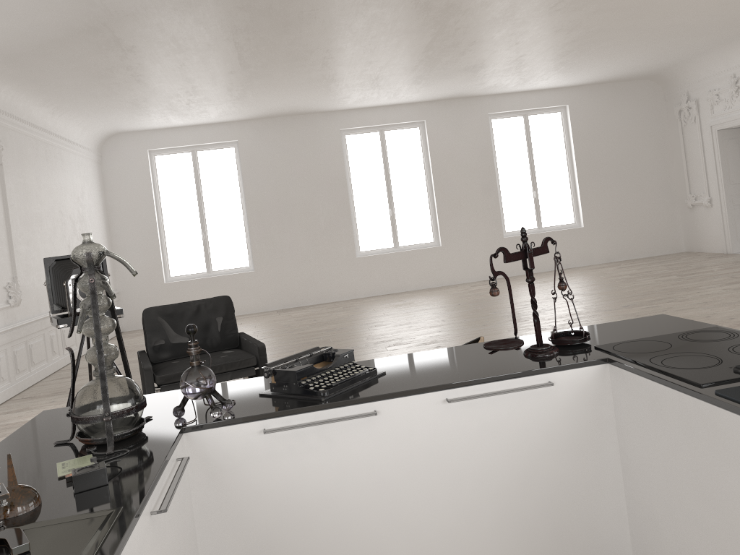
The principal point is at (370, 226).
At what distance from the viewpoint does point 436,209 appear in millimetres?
13244

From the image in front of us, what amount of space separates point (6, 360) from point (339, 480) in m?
6.66

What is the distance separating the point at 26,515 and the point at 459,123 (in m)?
12.4

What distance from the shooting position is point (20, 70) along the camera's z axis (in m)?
7.65

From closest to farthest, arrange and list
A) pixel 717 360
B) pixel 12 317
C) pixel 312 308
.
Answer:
pixel 717 360, pixel 12 317, pixel 312 308

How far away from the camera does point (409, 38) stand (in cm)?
842

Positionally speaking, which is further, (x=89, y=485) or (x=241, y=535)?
(x=241, y=535)

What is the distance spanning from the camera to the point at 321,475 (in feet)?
6.88

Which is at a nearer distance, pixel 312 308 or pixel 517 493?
pixel 517 493

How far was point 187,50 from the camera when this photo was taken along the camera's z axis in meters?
7.70

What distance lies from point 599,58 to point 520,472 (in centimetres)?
1035

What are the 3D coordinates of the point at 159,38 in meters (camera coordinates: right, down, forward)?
(-2.36, -2.10, 7.16)

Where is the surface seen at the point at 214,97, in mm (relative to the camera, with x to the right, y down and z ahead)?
(-2535, -2091, 10399)

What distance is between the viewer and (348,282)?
12.9m

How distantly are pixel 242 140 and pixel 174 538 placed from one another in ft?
37.5

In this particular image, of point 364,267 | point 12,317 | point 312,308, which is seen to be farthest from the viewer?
point 364,267

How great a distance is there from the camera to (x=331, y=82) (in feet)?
33.9

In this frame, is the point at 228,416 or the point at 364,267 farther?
the point at 364,267

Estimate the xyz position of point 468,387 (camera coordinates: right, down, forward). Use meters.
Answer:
(0.33, 0.55, 2.17)

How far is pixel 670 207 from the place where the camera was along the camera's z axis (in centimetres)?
1387

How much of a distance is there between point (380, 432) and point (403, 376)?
271 millimetres

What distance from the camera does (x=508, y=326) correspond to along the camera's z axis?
7.83m

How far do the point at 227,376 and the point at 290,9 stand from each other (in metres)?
3.87
